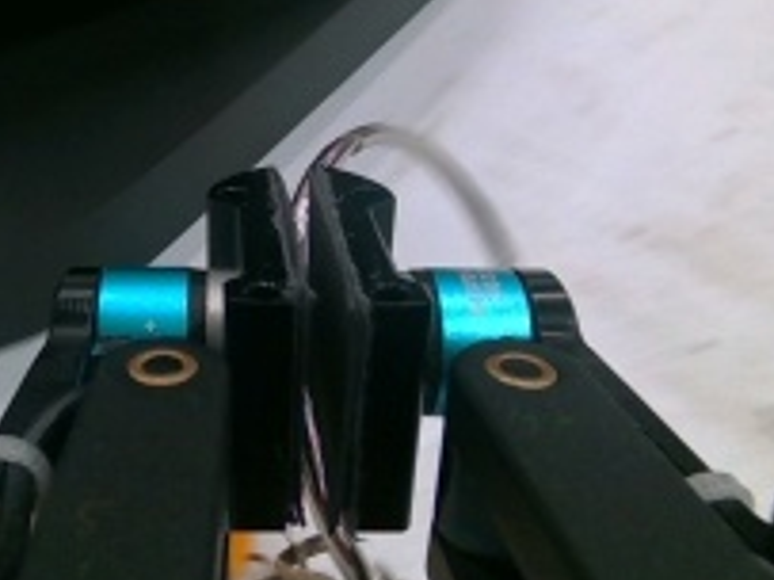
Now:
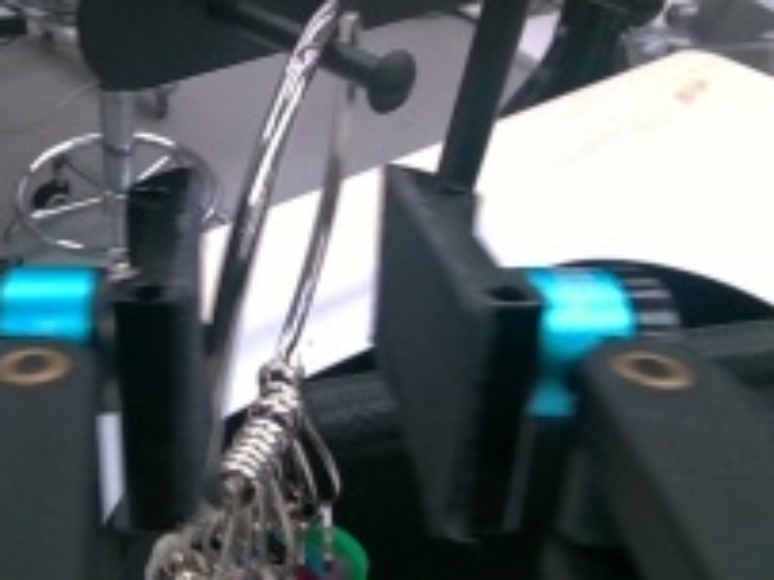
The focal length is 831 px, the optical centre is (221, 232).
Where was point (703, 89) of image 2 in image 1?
out of view
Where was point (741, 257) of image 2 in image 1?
out of view
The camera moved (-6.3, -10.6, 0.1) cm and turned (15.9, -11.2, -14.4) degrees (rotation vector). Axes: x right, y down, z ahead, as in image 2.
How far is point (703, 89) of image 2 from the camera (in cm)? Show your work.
Same point in image 1: out of view, so can't triangulate
Depth by eye ≈ 57.0 cm
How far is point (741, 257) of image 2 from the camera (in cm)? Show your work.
Same point in image 1: out of view, so can't triangulate
Depth by eye ≈ 39.4 cm
